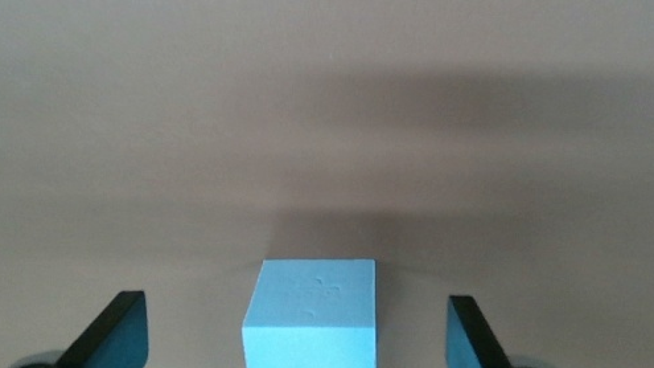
Camera frame vertical offset sign from the gripper axis for the blue block located at [312, 342]: Down.
fingertips to the blue block located at [312, 342] along approach axis: 0.055 m.
